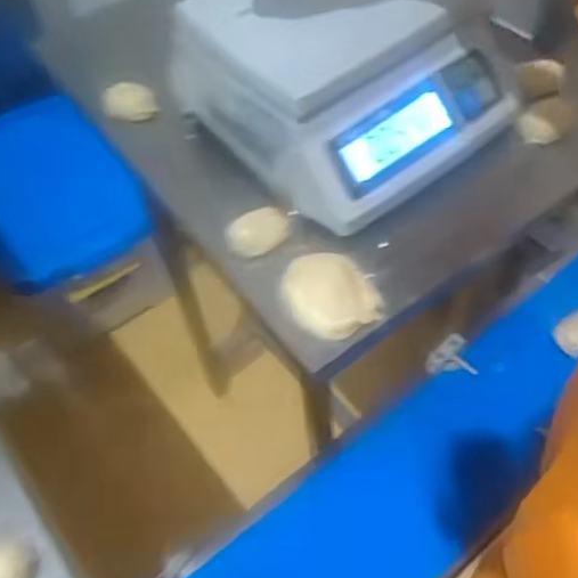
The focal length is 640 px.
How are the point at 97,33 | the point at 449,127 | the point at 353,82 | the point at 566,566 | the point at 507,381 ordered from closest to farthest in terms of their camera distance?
the point at 566,566 → the point at 353,82 → the point at 449,127 → the point at 507,381 → the point at 97,33

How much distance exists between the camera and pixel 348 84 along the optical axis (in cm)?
55.7

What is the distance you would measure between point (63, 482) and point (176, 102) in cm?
113.8

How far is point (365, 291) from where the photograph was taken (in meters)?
0.56

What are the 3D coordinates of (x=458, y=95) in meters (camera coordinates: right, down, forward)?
(0.162, -0.184, 0.620)

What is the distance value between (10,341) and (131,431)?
0.57 metres

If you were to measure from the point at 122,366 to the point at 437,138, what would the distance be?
4.203 ft

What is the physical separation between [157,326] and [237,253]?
1145mm

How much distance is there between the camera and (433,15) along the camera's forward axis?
588 millimetres

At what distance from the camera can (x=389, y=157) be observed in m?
0.60

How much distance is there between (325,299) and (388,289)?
0.07 metres

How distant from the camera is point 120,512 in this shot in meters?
1.54

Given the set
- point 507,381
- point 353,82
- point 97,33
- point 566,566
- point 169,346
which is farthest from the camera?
point 169,346

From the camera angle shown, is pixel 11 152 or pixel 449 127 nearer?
pixel 449 127

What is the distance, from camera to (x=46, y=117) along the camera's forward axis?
71.33 inches

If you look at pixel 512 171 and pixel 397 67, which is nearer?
pixel 397 67

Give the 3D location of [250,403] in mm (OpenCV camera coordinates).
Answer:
(-89, 263, 1457)

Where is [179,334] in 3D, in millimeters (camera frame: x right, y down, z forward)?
(-291, 122, 1691)

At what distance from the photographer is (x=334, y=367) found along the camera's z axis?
550 mm

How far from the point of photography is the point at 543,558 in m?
0.24

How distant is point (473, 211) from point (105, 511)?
49.70 inches

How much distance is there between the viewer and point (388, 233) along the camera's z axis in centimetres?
59.1
